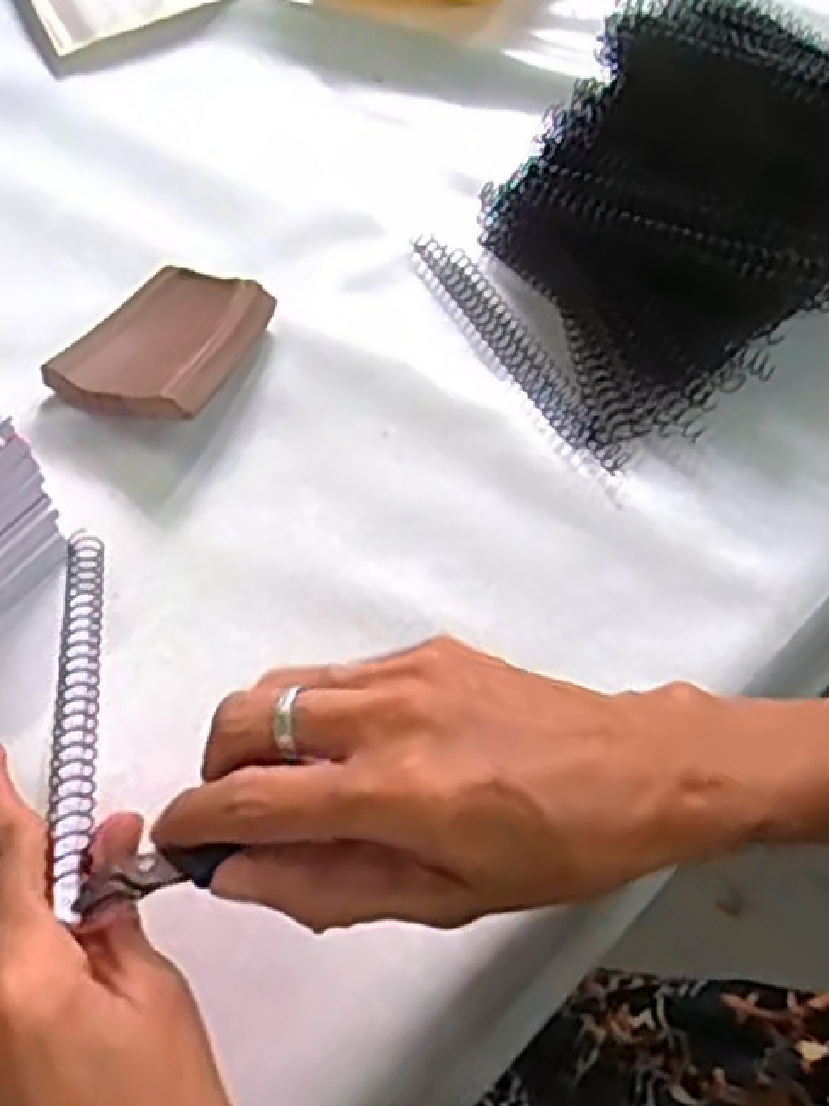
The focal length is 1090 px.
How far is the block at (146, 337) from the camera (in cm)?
52.9
